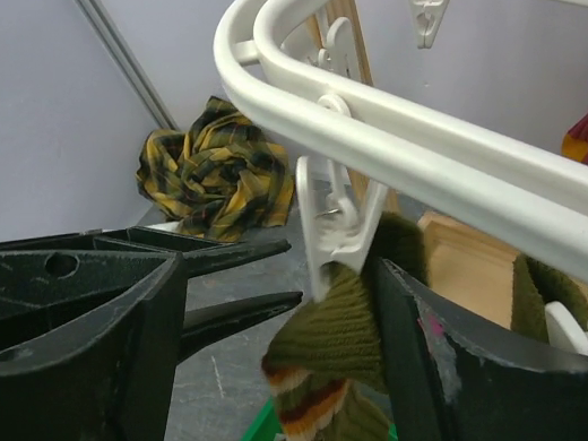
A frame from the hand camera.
Comparing how far the point at (23, 258) and the point at (571, 143) are from the camera, the farther is the point at (571, 143).
Comparing how far the point at (492, 7) and the point at (517, 344) are from the camera, the farther is the point at (492, 7).
Comparing how far the point at (458, 283) and the point at (284, 235) are from the camera, the farther is the point at (284, 235).
From the lens, the point at (552, 101) is about 524 mm away.
